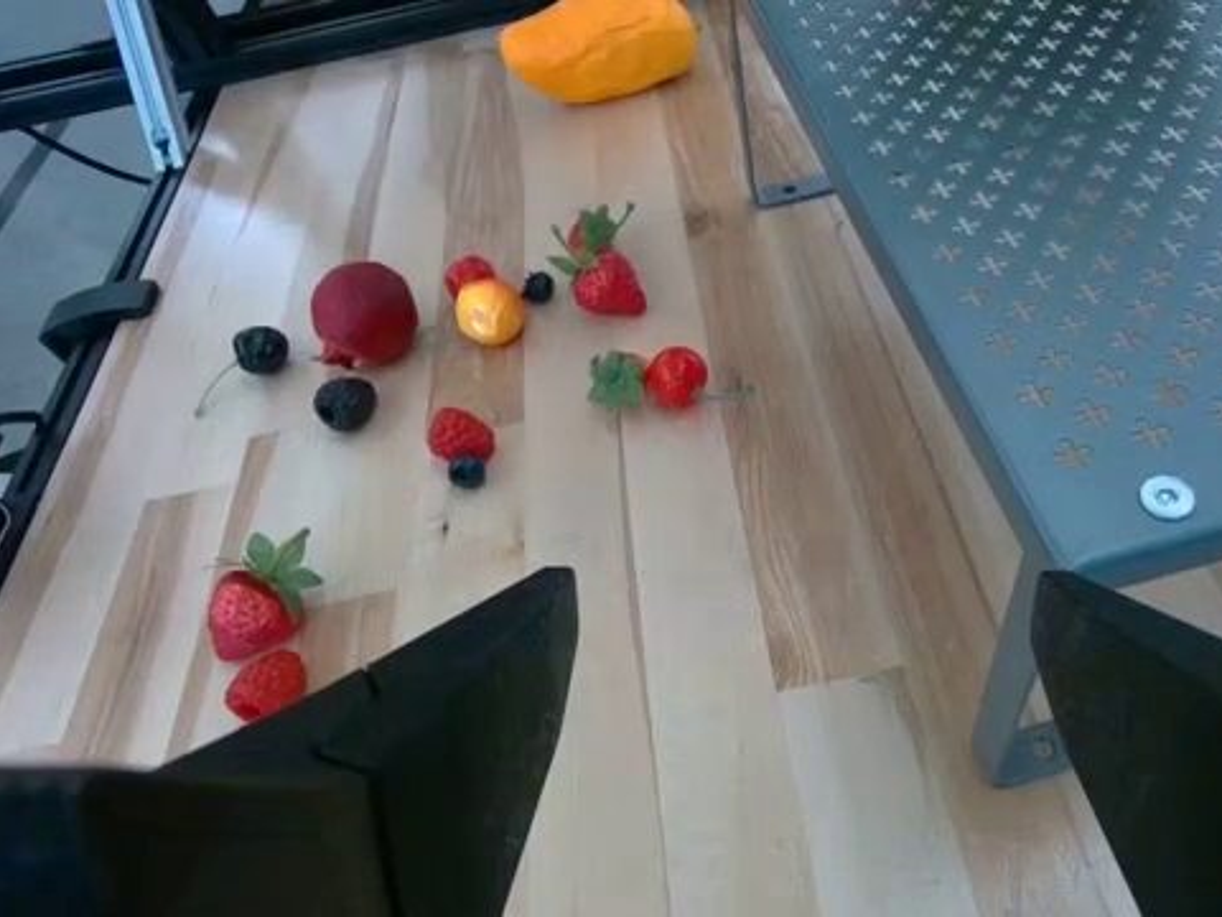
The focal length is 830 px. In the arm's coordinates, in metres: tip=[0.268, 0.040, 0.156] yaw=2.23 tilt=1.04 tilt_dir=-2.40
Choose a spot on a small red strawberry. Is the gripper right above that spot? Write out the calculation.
Small red strawberry: at (266, 689)
Spot straight below the gripper: (852, 888)
Offset right in the image: about -0.196 m
Offset up in the image: about 0.065 m
Image right, in the arm's axes = (cos(yaw), sin(yaw)) = (cos(2.23), sin(2.23)) = (-0.612, 0.790)
Image up, in the arm's axes = (-sin(yaw), cos(yaw)) = (-0.790, -0.612)
Move = offset right * image right + offset up * image up = -0.196 * (-0.612, 0.790) + 0.065 * (-0.790, -0.612) = (0.069, -0.195) m
Goal = tip + move = (0.268, 0.040) + (0.069, -0.195) = (0.337, -0.155) m
Length of the move = sqrt(0.069^2 + (-0.195)^2) = 0.207 m
Lined up (within 0.02 m)? 0.207 >= 0.02, so no
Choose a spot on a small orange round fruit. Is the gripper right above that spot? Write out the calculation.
Small orange round fruit: at (487, 301)
Spot straight below the gripper: (852, 888)
Offset right in the image: about -0.145 m
Offset up in the image: about 0.245 m
Image right, in the arm's axes = (cos(yaw), sin(yaw)) = (cos(2.23), sin(2.23)) = (-0.612, 0.790)
Image up, in the arm's axes = (-sin(yaw), cos(yaw)) = (-0.790, -0.612)
Move = offset right * image right + offset up * image up = -0.145 * (-0.612, 0.790) + 0.245 * (-0.790, -0.612) = (-0.105, -0.264) m
Goal = tip + move = (0.268, 0.040) + (-0.105, -0.264) = (0.163, -0.224) m
Length of the move = sqrt((-0.105)^2 + (-0.264)^2) = 0.284 m
Lined up (within 0.02 m)? 0.284 >= 0.02, so no
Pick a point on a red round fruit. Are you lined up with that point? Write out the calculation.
Red round fruit: at (673, 378)
Spot straight below the gripper: (852, 888)
Offset right in the image: about -0.057 m
Offset up in the image: about 0.192 m
Image right, in the arm's axes = (cos(yaw), sin(yaw)) = (cos(2.23), sin(2.23)) = (-0.612, 0.790)
Image up, in the arm's axes = (-sin(yaw), cos(yaw)) = (-0.790, -0.612)
Move = offset right * image right + offset up * image up = -0.057 * (-0.612, 0.790) + 0.192 * (-0.790, -0.612) = (-0.117, -0.163) m
Goal = tip + move = (0.268, 0.040) + (-0.117, -0.163) = (0.151, -0.123) m
Length of the move = sqrt((-0.117)^2 + (-0.163)^2) = 0.201 m
Lined up (within 0.02 m)? 0.201 >= 0.02, so no
